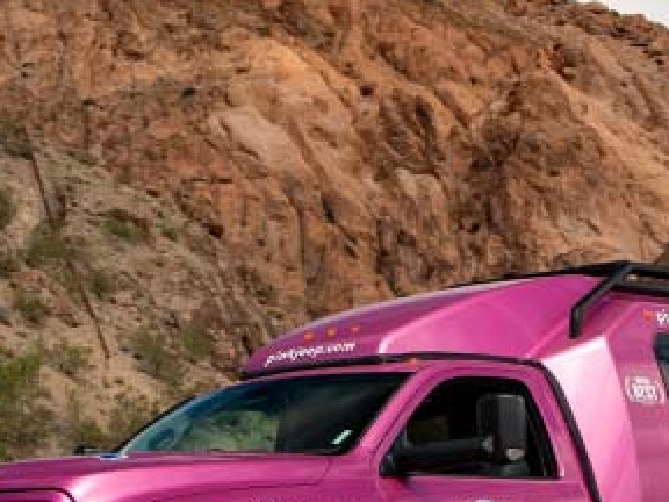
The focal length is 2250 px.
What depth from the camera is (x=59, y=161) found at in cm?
5379

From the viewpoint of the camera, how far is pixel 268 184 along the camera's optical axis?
231ft

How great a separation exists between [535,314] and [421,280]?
200ft

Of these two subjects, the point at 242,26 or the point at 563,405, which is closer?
the point at 563,405

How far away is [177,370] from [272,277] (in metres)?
23.3

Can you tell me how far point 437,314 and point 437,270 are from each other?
6112cm

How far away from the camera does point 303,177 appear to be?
7125cm

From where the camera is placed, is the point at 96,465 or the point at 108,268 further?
the point at 108,268

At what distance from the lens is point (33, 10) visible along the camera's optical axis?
7825 centimetres

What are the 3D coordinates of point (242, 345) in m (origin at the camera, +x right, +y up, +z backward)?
(-2.07, -2.13, -50.89)

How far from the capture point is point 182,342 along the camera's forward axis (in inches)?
1883

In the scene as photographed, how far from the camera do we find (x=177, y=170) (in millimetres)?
70114

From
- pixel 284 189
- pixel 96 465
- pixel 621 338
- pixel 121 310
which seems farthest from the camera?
pixel 284 189

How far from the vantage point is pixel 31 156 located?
51.4 m

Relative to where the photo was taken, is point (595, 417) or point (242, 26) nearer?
point (595, 417)

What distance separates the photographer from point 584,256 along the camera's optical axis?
70.2 metres

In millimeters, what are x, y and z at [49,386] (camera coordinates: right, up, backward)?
(-5094, -2434, -40342)

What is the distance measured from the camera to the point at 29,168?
5075 centimetres

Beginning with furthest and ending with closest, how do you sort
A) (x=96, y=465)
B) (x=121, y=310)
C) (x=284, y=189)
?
(x=284, y=189)
(x=121, y=310)
(x=96, y=465)

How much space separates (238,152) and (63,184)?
63.6 ft

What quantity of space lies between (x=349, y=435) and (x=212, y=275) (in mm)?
43077

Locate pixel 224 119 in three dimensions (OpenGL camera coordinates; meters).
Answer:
(-3.50, 4.16, -71.86)

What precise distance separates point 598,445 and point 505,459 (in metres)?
1.24
